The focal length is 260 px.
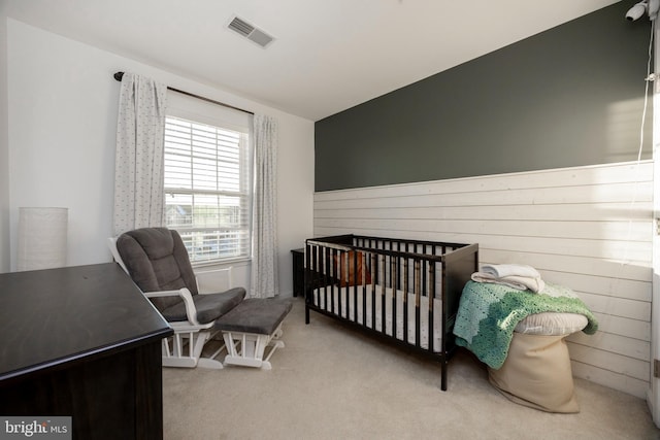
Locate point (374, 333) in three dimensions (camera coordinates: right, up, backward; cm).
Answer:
(35, -88, -204)

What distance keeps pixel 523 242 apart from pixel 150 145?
3.22 meters

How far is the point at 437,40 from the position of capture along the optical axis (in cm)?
205

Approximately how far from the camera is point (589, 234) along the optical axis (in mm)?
1767

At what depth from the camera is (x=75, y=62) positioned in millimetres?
2076

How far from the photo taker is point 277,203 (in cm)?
341

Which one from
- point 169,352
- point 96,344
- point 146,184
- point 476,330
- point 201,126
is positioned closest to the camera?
point 96,344

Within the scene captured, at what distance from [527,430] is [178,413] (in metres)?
1.89

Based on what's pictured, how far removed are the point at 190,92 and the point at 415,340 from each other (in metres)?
3.05

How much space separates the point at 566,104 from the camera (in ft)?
6.12

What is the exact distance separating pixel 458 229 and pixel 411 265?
59 cm

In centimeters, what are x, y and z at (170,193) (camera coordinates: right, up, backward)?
(-156, 26, -257)

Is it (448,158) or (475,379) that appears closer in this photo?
(475,379)

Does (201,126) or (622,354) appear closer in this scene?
(622,354)

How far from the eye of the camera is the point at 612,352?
170 cm

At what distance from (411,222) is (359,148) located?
3.82 ft

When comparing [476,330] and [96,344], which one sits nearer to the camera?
[96,344]

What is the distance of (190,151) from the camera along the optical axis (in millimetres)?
2686

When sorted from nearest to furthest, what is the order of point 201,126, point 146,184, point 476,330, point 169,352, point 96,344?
1. point 96,344
2. point 476,330
3. point 169,352
4. point 146,184
5. point 201,126

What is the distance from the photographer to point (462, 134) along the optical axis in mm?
2381

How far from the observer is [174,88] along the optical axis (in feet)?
8.28

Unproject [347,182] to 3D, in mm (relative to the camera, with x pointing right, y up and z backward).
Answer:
(221, 483, -3412)

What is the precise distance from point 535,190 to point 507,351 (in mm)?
1194
